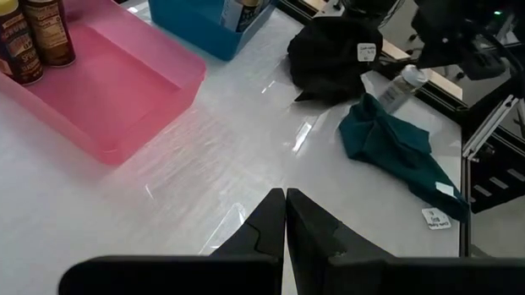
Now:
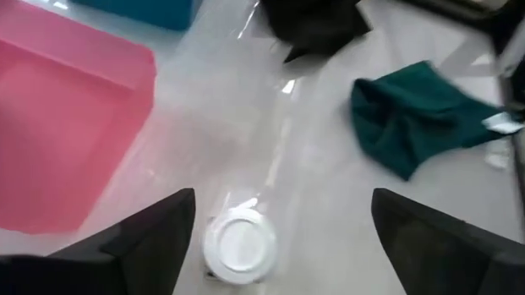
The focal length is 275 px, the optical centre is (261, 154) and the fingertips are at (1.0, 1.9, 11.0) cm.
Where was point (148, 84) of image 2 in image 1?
[197, 85]
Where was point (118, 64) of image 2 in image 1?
[178, 68]
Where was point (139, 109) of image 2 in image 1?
[184, 100]
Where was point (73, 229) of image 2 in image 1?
[114, 166]
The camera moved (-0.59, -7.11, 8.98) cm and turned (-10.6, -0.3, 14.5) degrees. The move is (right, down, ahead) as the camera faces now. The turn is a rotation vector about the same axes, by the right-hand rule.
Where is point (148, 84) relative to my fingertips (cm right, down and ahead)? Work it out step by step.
Match in image 1: (197, 85)
Lens distortion: small
Without the rotation = (197, 85) rotated by (10.6, 0.3, -14.5) degrees = (172, 48)
Parallax in y = 48 - 84 = -36 px
Pixels from centre = 48 - 154 = -106 px
Depth = (focal length · move down - pixels from centre · move ahead) / parallax = (275 · (-7.11) - (-106) · 8.98) / (-36) = (-1955.25 - (-951.88)) / (-36) = -1003.37 / (-36) = 27.9 cm
Right of the camera = (x - centre x) · depth / focal length = (148 - 261) · 27.9 / 275 = -11.5 cm
Down from the camera = (y - centre y) · depth / focal length = (84 - 154) · 27.9 / 275 = -7.1 cm
From the fingertips = (right, down, depth) - fingertips = (-11.5, -7.1, 27.9) - (1.0, 1.9, 11.0) = (-12.5, -9.0, 16.9) cm
Between the fingers? no
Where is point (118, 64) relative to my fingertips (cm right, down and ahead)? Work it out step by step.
Match in image 1: (178, 68)
Lens distortion: small
Without the rotation = (178, 68) rotated by (10.6, 0.3, -14.5) degrees = (147, 35)
Parallax in x = 147 - 118 = 29 px
Pixels from centre = 147 - 261 = -114 px
Depth = (focal length · move right - pixels from centre · move ahead) / parallax = (275 · (-0.59) - (-114) · 8.98) / 29 = (-162.25 - (-1023.72)) / 29 = 861.47 / 29 = 29.7 cm
Right of the camera ≈ -15.6 cm
Down from the camera ≈ -9.8 cm
From the fingertips = (right, down, depth) - fingertips = (-15.6, -9.8, 29.7) - (1.0, 1.9, 11.0) = (-16.6, -11.7, 18.7) cm
Between the fingers? no
